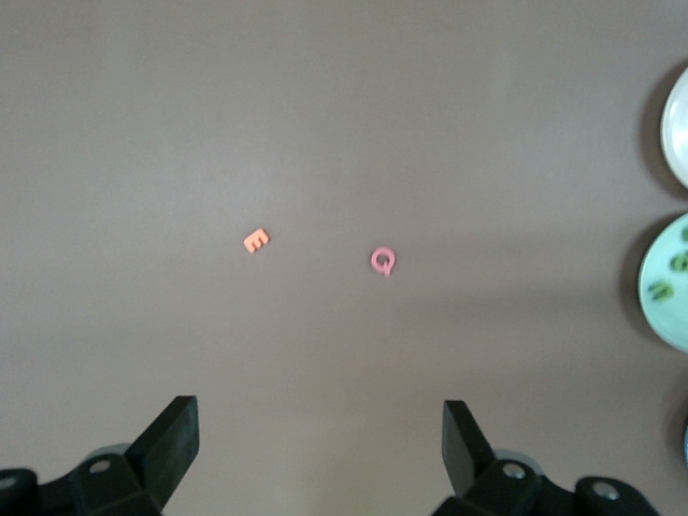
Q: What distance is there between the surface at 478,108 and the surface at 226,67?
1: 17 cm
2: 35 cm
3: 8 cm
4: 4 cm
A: 2: 35 cm
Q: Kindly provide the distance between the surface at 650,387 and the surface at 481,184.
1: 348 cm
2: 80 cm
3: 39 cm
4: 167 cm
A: 3: 39 cm
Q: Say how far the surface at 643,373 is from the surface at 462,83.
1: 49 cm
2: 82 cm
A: 1: 49 cm
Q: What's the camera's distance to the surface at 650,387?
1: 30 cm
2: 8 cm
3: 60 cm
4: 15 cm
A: 3: 60 cm
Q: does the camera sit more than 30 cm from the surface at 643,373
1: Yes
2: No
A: 1: Yes
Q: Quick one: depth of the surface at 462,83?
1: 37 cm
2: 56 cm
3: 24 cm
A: 2: 56 cm
